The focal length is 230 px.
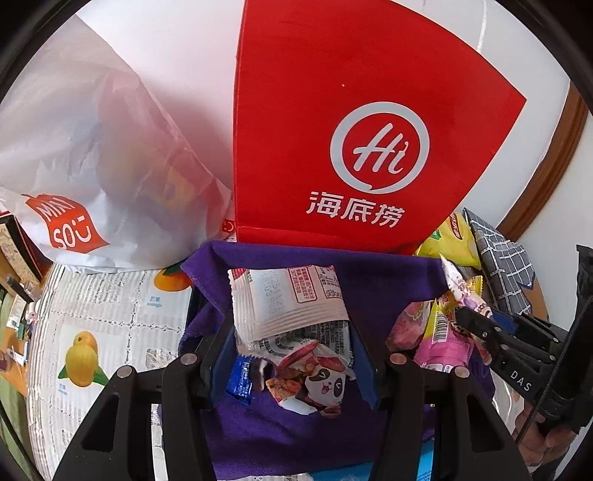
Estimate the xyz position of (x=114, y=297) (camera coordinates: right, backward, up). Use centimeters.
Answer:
(-19.9, -19.5, -4.5)

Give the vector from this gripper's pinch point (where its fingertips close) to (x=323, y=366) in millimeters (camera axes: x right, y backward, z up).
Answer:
(22, -17, -42)

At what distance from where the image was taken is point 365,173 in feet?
0.56

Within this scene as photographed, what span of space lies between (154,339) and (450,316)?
30.3 cm

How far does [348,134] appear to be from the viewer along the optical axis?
0.14 meters

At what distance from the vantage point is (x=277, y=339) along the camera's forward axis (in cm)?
9.8

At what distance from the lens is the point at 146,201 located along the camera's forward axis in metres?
0.15

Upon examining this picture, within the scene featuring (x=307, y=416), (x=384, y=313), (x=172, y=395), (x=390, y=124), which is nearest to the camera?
(x=172, y=395)

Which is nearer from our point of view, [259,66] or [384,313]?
[259,66]

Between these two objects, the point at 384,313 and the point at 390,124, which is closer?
the point at 390,124

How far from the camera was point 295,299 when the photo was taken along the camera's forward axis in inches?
3.85

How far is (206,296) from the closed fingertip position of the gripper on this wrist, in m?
0.10

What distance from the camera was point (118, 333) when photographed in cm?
17.5

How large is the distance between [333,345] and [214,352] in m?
0.05

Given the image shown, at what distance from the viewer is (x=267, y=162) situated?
0.533ft

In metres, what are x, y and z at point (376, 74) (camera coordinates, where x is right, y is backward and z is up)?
(0.053, -0.103, 0.117)

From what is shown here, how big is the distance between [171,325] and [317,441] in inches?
6.90

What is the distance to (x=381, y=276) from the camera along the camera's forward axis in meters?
0.26

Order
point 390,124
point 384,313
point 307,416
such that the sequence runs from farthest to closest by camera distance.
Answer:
point 384,313
point 307,416
point 390,124

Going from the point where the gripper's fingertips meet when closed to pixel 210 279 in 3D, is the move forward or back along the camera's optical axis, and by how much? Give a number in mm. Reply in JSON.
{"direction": "forward", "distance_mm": 69}

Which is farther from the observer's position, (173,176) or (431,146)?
(173,176)

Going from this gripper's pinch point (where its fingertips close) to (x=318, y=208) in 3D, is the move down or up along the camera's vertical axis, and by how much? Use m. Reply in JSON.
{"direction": "up", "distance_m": 0.079}

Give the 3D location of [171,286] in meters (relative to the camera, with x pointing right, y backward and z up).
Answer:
(-0.129, -0.218, -0.032)

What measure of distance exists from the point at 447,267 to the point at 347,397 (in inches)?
6.17

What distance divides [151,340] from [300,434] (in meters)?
0.16

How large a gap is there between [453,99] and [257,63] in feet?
0.45

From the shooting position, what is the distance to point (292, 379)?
144 mm
